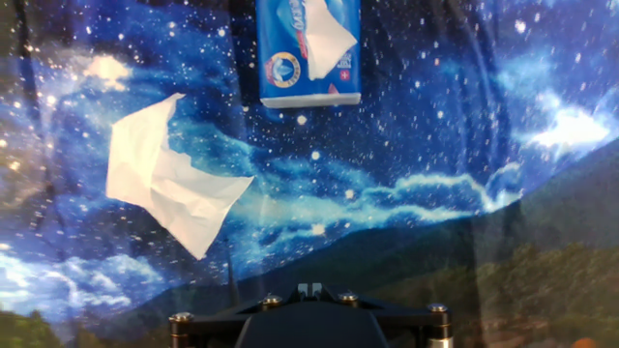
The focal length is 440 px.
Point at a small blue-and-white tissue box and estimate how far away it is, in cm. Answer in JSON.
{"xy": [309, 53], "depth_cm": 37.8}
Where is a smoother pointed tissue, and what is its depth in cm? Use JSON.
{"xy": [325, 36], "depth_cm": 37.1}
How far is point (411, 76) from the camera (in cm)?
43.6
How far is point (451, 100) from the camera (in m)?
0.435
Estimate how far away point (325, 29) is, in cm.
37.0
